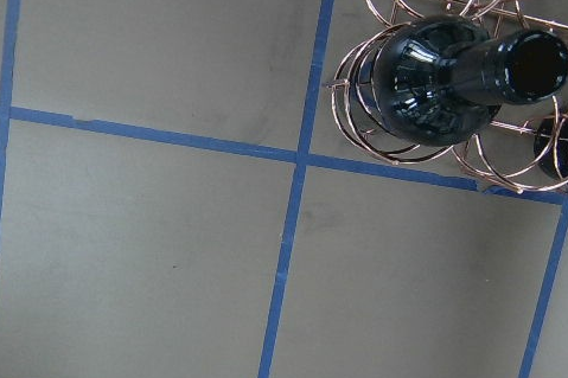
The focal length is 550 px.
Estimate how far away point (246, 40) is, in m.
0.44
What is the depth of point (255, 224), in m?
0.47
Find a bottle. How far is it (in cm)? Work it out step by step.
Position in the image: (439, 78)
Endpoints: (433, 17), (489, 122)
Size in the image = √((489 - 433)² + (122 - 17)²) = 119 px
Real size ≈ 6.4 cm
Distance from the camera = focal length · real size / size in the image = 550 · 6.4 / 119 = 29.6 cm
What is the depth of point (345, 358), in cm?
49.2
